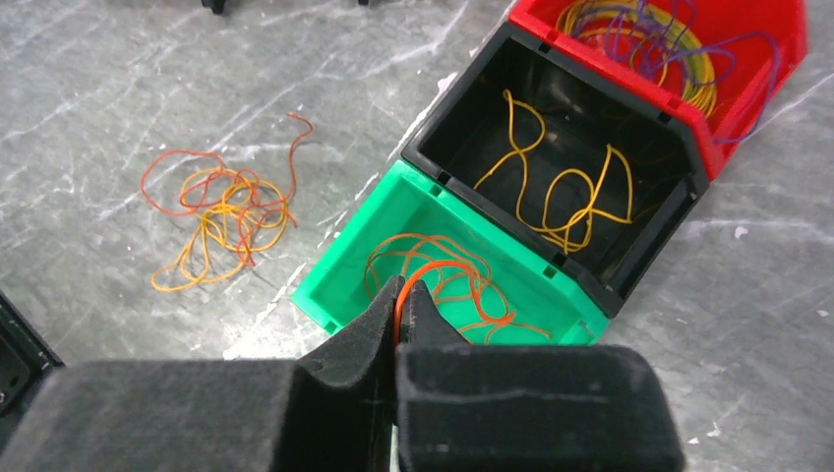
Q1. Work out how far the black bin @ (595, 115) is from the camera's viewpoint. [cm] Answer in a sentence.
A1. The depth of the black bin @ (595, 115) is 30.1 cm.

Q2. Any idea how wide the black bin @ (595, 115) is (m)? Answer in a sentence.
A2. The black bin @ (595, 115) has a width of 0.119 m.

